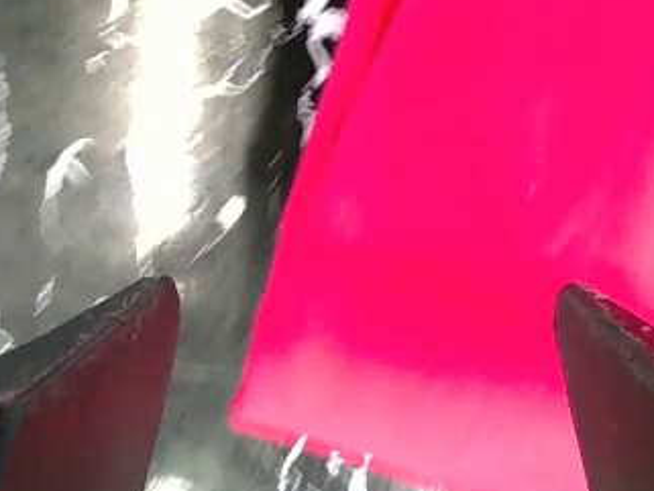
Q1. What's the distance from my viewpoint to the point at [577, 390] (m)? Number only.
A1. 0.137

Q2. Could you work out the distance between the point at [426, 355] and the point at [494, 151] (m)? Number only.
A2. 0.049

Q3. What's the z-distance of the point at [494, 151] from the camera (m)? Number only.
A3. 0.143

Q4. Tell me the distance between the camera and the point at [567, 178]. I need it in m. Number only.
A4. 0.145

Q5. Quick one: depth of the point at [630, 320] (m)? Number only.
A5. 0.121

